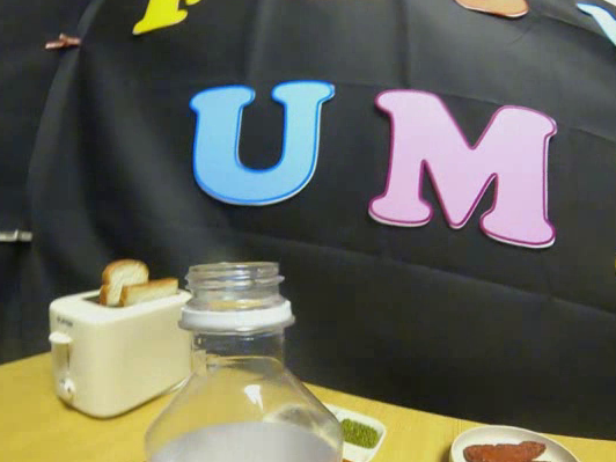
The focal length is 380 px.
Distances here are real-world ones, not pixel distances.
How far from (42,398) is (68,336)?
18.9 cm

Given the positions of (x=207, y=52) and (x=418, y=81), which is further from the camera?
(x=207, y=52)

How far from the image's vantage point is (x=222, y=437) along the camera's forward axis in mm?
84

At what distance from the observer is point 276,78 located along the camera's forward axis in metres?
0.74

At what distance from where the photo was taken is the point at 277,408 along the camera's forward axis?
93 millimetres

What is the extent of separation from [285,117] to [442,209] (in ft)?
1.16

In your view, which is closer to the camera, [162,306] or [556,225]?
[162,306]

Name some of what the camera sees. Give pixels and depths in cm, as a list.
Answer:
- cream toaster (117, 351): 39.8 cm

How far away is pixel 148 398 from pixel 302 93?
68.3 cm

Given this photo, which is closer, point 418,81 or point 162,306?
point 162,306

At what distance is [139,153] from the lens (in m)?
0.81

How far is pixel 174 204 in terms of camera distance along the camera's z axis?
78.3 centimetres

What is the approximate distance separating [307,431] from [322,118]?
2.256ft

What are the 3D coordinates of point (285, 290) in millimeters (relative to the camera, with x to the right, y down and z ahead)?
(-41, 125, 696)

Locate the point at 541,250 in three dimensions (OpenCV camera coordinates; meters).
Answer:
(0.405, 0.014, 0.570)

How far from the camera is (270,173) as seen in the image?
2.381ft

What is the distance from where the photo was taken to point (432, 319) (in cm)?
61.5

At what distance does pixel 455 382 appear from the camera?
0.59 m
